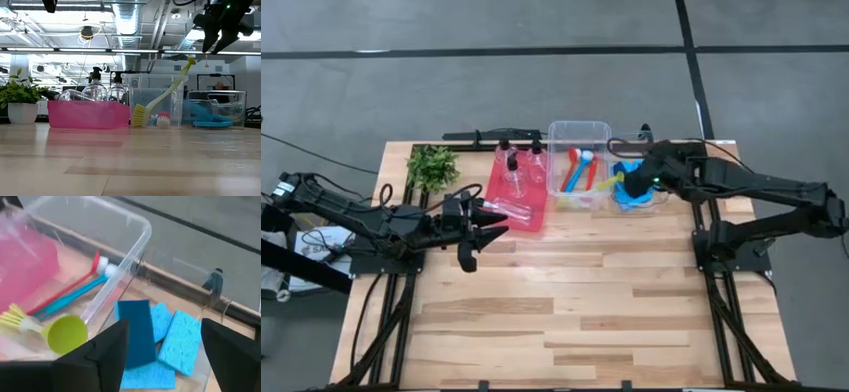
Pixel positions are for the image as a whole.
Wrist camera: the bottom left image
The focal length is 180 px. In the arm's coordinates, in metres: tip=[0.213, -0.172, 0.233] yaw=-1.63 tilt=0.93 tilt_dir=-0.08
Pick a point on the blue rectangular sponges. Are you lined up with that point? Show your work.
Blue rectangular sponges: pixel (179, 339)
Going straight down, the gripper lands at: (150, 377)
Gap right in the picture ≈ 0.054 m
Gap up in the picture ≈ 0.066 m
Picture right, in the arm's axes = (cos(yaw), sin(yaw)) = (cos(-1.63), sin(-1.63)) = (-0.059, -0.998)
Picture up, in the arm's axes = (-sin(yaw), cos(yaw)) = (0.998, -0.059)
Move = gap right × picture right + gap up × picture up = 0.054 × (-0.059, -0.998) + 0.066 × (0.998, -0.059) = (0.063, -0.058) m
Goal = tip + move = (0.213, -0.172) + (0.063, -0.058) = (0.276, -0.230) m
Distance to move = √(0.063² + (-0.058)²) = 0.086 m
Lined up (within 0.02 m)? 0.086 ≥ 0.02, so no
